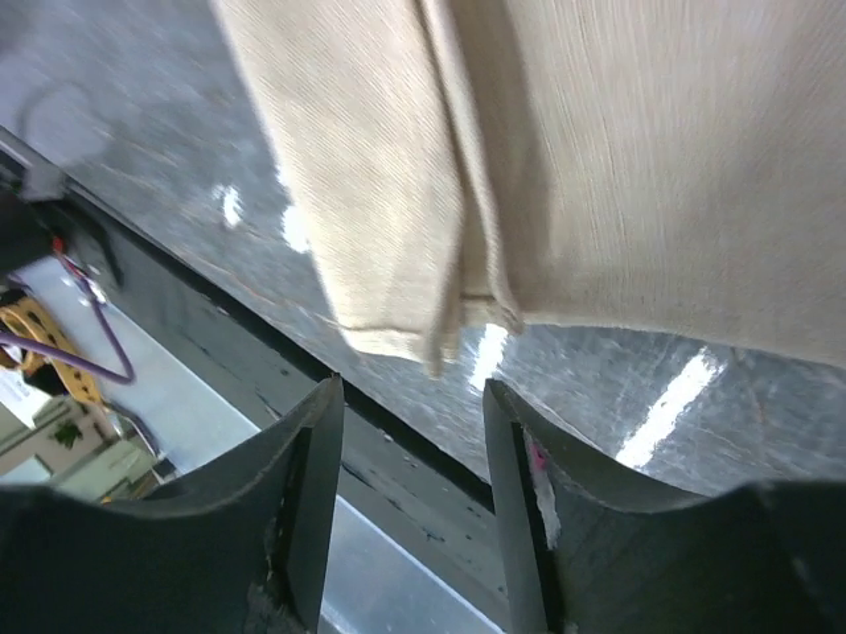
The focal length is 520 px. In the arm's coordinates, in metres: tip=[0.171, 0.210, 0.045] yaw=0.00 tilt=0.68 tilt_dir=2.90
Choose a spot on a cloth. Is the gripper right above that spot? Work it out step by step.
Cloth: pixel (627, 164)
Where the gripper would land: (466, 339)
Gap right in the image: about 0.031 m
Gap up in the image: about 0.062 m
Image right, in the arm's axes = (cos(yaw), sin(yaw)) = (cos(0.00), sin(0.00)) = (1.000, 0.000)
Image up, in the arm's axes = (-sin(yaw), cos(yaw)) = (0.000, 1.000)
Move = gap right * image right + gap up * image up = 0.031 * (1.000, 0.000) + 0.062 * (0.000, 1.000) = (0.031, 0.062) m
Target = tip + move = (0.171, 0.210) + (0.031, 0.062) = (0.202, 0.272) m
Distance to move = sqrt(0.031^2 + 0.062^2) = 0.069 m
Lined up (within 0.02 m)? 0.069 >= 0.02, so no
